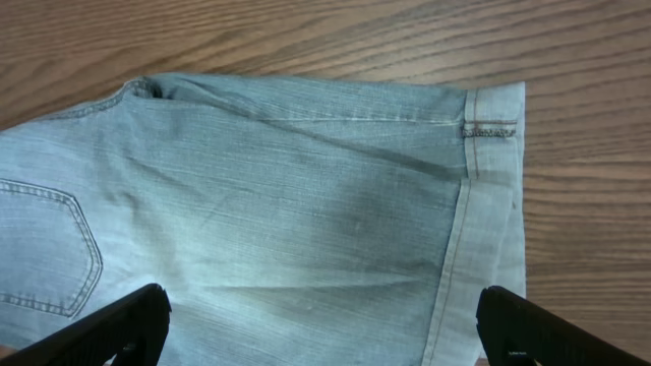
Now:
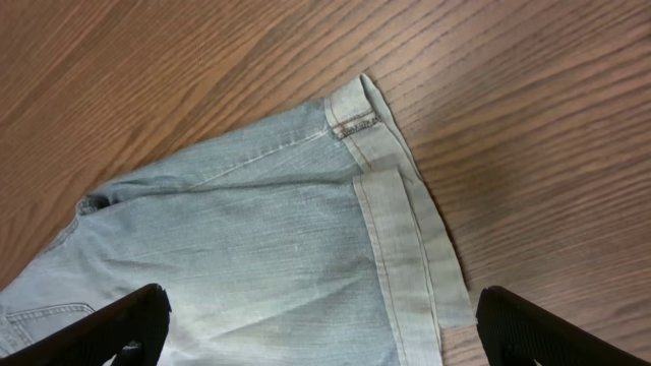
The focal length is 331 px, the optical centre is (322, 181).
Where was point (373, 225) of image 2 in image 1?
[459, 233]
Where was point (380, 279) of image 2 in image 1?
[441, 288]
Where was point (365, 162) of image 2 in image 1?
[475, 169]
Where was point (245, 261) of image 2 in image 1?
[290, 220]
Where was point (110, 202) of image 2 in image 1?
[164, 96]
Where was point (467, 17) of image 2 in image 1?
[636, 76]
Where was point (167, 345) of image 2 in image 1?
[149, 277]
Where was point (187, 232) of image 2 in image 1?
[239, 164]
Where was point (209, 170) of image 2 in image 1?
[299, 109]
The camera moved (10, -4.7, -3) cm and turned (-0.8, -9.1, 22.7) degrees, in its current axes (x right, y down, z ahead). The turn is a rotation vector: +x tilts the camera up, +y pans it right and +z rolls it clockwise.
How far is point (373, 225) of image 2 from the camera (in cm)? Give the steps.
In image 1: (459, 233)
Lens distortion: small
Corrected for the turn = (459, 233) rotated by (0.8, 9.1, -22.7) degrees = (534, 160)
Shift in x = 534 - 373 = 161 px
Pixels from centre = 534 - 322 = 212 px
Depth = (focal length * move right - pixels from centre * move ahead) / shift = (331 * 10 - 212 * (-3)) / 161 = (3310 - (-636)) / 161 = 3946 / 161 = 24.5 cm
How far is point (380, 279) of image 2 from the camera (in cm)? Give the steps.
In image 1: (441, 288)
Lens distortion: small
Corrected for the turn = (441, 288) rotated by (0.8, 9.1, -22.7) degrees = (538, 222)
Shift in x = 538 - 380 = 158 px
Pixels from centre = 538 - 322 = 216 px
Depth = (focal length * move right - pixels from centre * move ahead) / shift = (331 * 10 - 216 * (-3)) / 158 = (3310 - (-648)) / 158 = 3958 / 158 = 25.1 cm
